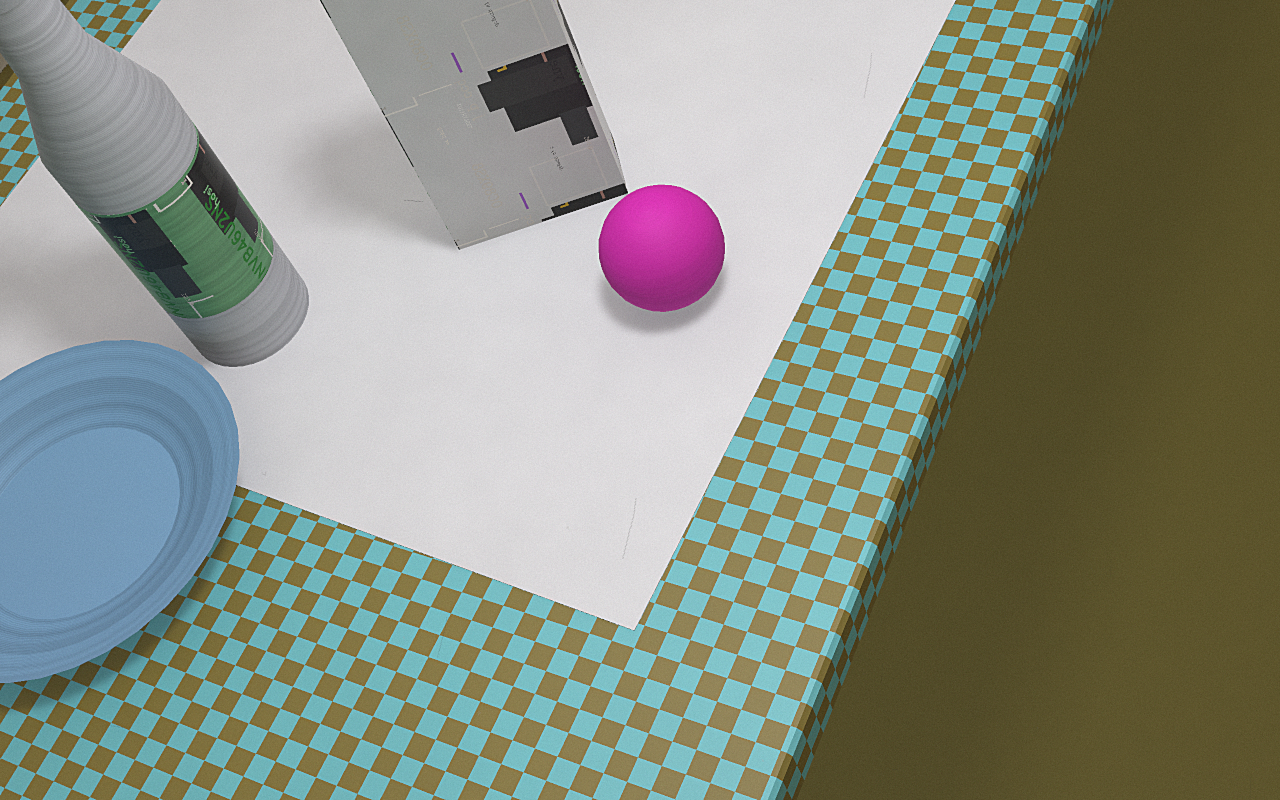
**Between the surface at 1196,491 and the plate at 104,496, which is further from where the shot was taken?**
the surface at 1196,491

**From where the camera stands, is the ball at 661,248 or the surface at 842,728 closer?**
the ball at 661,248

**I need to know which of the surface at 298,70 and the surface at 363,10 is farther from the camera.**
the surface at 298,70

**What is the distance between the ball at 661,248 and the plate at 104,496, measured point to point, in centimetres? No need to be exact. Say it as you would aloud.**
twenty-eight centimetres

